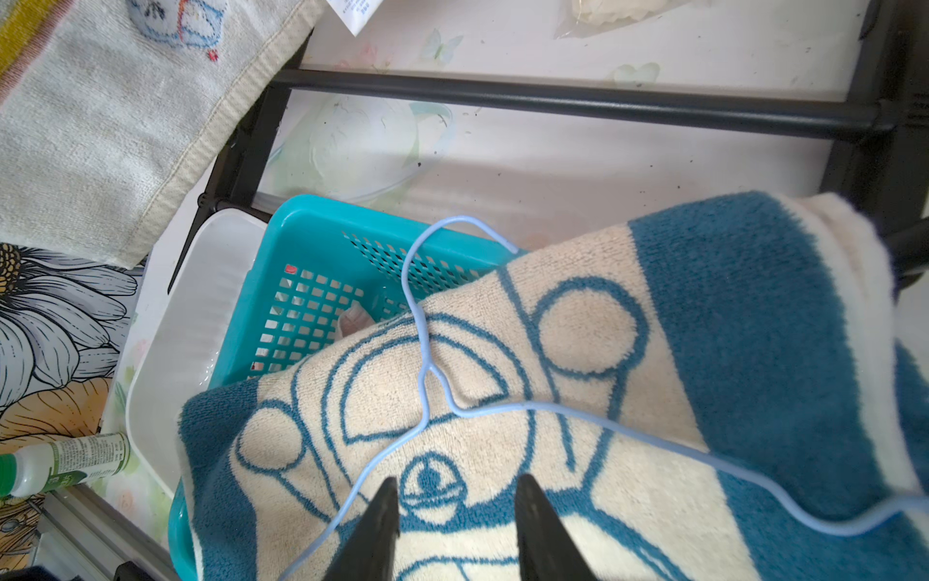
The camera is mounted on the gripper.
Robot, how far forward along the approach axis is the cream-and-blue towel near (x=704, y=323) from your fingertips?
Around 4.1 centimeters
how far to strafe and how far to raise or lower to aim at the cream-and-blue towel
9.0 centimeters right / 2.9 centimeters up
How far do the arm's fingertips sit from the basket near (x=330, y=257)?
Around 22.2 centimeters
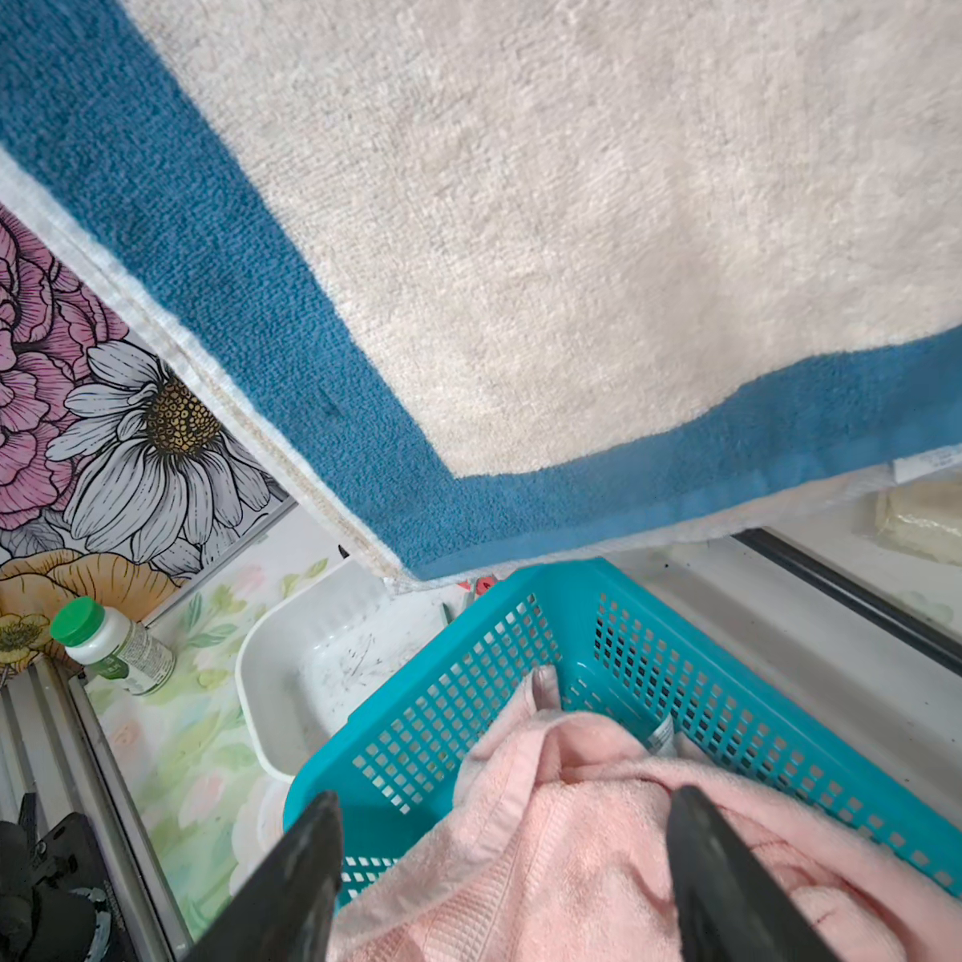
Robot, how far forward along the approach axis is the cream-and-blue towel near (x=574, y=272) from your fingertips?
Around 14.0 centimeters
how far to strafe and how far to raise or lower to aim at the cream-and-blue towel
2.3 centimeters right / 7.1 centimeters up
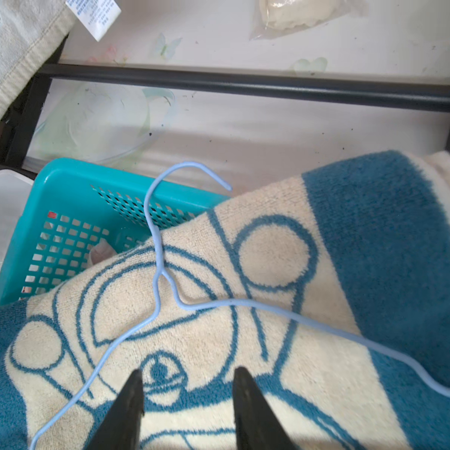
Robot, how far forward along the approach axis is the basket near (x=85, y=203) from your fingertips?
Around 19.4 centimeters
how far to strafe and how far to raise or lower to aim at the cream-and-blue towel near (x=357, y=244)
8.3 centimeters right / 2.8 centimeters up
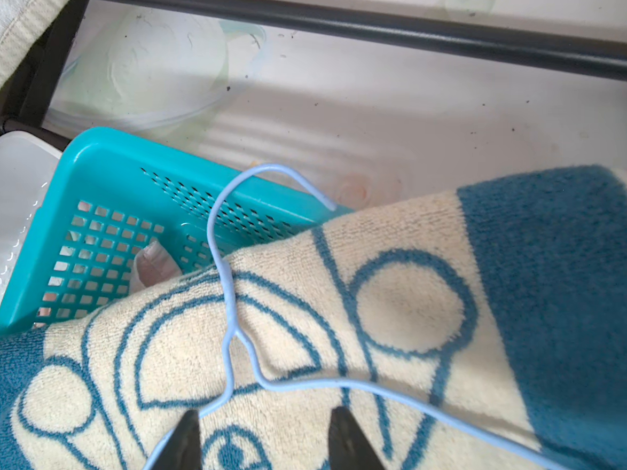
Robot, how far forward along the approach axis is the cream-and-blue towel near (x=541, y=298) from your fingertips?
Around 3.1 centimeters
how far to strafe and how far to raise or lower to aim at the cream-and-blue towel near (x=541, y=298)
8.9 centimeters right / 1.4 centimeters up
